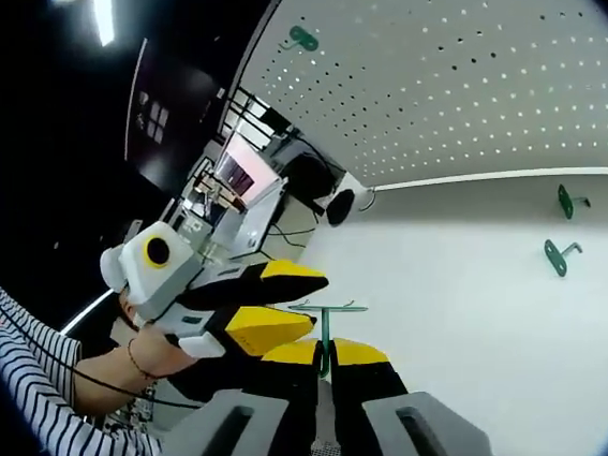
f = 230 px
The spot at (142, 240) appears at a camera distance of 15.1 centimeters.
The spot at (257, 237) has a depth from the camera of 65.6 centimeters.
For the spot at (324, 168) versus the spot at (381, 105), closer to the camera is the spot at (381, 105).
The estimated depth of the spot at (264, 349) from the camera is 12.1 centimeters.
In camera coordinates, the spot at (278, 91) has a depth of 35.0 centimeters.
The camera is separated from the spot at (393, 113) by 27.2 centimeters.
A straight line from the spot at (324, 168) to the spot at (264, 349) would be 272.3 centimeters long.
